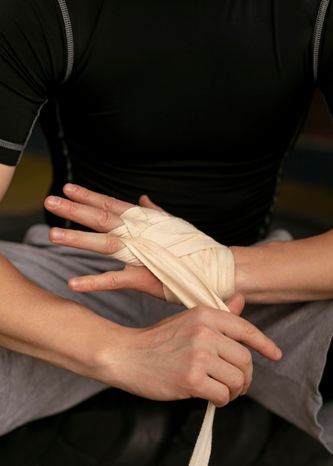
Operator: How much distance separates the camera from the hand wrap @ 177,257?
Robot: 86.7 centimeters
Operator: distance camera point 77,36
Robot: 90.4 centimeters
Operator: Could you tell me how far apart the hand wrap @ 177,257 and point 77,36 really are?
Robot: 23.5 centimeters
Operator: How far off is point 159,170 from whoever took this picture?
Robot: 102.1 centimeters
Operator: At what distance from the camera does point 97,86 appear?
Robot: 93.5 centimeters
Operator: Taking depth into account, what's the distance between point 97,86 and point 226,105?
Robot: 13.3 centimeters
